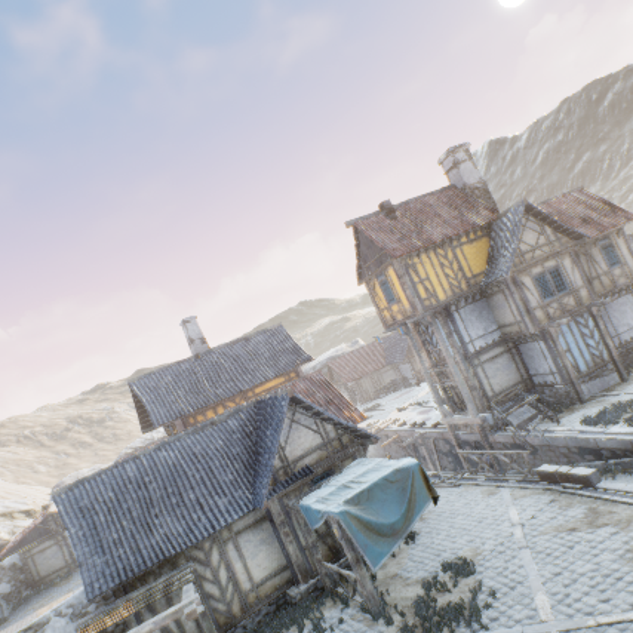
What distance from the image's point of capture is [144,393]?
25.4 m

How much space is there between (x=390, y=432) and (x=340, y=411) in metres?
12.4

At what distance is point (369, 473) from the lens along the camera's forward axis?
48.1 feet

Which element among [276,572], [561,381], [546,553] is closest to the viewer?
[546,553]

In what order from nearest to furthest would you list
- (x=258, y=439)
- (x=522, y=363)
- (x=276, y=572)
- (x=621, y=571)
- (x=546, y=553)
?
(x=621, y=571)
(x=546, y=553)
(x=276, y=572)
(x=258, y=439)
(x=522, y=363)

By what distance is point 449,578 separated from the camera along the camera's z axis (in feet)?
41.9

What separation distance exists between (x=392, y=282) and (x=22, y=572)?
30809 millimetres

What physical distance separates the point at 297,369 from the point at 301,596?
15.1 meters

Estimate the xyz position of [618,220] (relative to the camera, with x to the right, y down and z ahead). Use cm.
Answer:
(1619, -507, 2667)

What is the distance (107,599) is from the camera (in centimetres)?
1547

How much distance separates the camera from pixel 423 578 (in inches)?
496

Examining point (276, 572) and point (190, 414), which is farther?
point (190, 414)

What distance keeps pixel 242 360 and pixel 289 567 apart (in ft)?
47.8

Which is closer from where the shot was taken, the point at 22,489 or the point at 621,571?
the point at 621,571

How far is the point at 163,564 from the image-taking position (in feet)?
45.0

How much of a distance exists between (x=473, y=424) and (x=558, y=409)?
3.98m

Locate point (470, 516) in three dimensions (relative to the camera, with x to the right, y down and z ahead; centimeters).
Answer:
(521, 684, 1599)

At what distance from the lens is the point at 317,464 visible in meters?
16.6

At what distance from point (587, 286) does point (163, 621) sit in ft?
77.1

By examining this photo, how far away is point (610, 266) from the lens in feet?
86.3

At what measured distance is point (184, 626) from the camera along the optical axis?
1350 centimetres

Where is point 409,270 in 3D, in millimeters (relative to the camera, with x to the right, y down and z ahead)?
(4571, -2189, 23920)

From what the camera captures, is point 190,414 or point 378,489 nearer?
point 378,489
